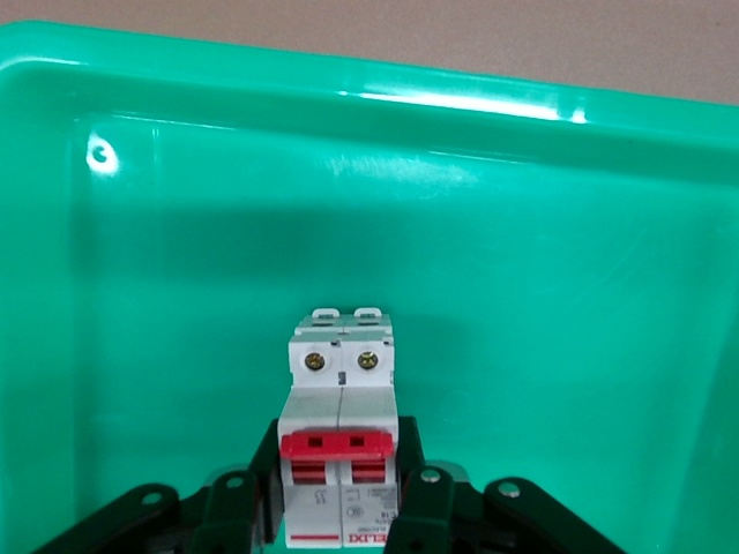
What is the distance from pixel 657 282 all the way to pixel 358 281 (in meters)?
0.13

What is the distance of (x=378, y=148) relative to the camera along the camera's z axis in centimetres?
17.7

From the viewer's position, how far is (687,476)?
20.2 cm

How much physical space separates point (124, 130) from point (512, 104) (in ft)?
0.48

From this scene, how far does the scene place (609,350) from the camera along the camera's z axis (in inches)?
7.61

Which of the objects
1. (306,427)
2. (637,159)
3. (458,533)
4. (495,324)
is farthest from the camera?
(495,324)

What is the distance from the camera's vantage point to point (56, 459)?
196mm

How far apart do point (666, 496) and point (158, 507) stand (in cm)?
21.9

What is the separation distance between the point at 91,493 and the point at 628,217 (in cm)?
26.9

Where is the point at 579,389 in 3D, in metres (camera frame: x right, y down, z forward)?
(0.092, 0.049, 0.197)

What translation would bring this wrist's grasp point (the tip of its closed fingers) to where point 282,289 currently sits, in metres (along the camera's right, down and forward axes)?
(-0.027, -0.055, 0.024)

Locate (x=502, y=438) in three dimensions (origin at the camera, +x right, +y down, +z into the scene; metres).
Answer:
(0.059, 0.072, 0.202)

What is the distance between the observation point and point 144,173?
0.586 ft

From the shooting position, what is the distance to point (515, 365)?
0.20 meters

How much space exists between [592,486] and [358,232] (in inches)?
6.32

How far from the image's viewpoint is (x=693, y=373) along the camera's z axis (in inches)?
7.68

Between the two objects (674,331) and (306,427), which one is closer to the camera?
(306,427)

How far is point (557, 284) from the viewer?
188mm

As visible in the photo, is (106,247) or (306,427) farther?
(106,247)

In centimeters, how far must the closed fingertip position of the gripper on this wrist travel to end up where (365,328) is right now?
4.2

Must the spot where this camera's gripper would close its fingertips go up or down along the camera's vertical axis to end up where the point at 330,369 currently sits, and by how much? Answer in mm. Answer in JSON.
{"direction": "up", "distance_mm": 29}

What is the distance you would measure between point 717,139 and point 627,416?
120 millimetres

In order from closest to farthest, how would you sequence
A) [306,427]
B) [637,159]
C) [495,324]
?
[306,427] < [637,159] < [495,324]

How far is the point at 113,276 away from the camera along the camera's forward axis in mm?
187

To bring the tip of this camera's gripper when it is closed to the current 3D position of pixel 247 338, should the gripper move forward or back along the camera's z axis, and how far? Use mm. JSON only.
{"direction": "forward", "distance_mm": 29}

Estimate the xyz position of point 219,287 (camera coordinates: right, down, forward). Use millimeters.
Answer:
(-64, 4, 188)

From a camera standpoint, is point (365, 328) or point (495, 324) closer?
point (365, 328)
